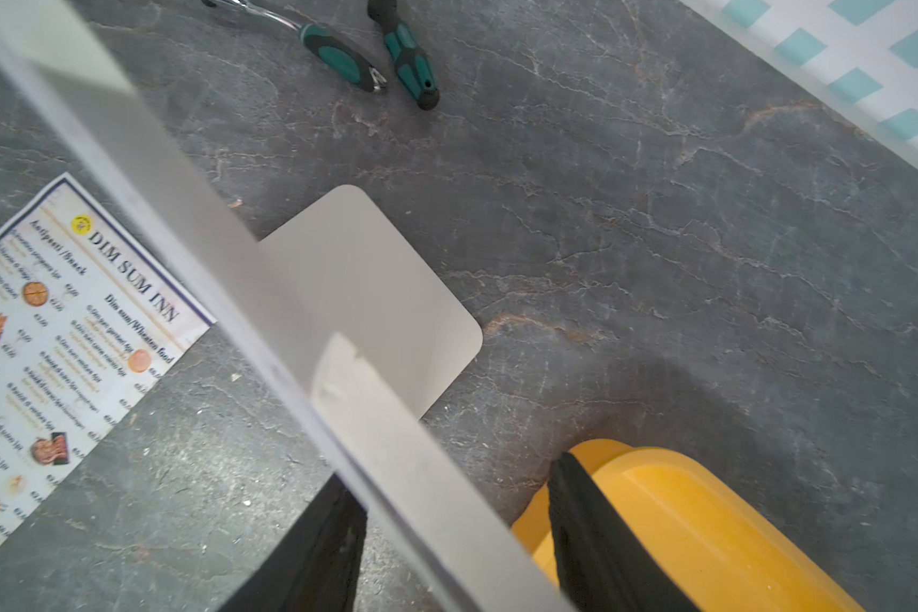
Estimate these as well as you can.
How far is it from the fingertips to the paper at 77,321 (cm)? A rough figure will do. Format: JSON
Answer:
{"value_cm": 29}
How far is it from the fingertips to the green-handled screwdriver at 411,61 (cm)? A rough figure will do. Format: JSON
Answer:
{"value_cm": 26}
